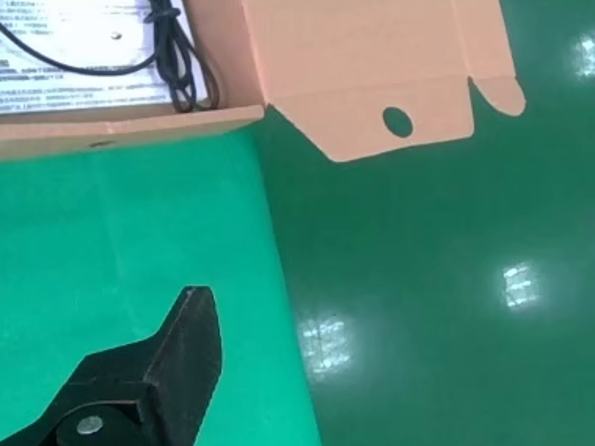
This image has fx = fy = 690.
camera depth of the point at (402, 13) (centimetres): 48
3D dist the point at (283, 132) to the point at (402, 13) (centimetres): 12
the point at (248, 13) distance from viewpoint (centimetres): 41
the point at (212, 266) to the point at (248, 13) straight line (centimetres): 15
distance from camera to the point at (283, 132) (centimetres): 47
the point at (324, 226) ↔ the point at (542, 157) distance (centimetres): 31
